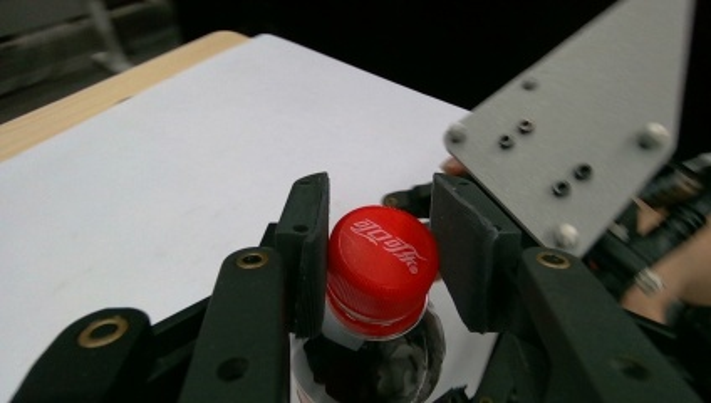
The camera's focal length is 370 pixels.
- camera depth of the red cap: 8.6 cm
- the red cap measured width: 2.5 cm
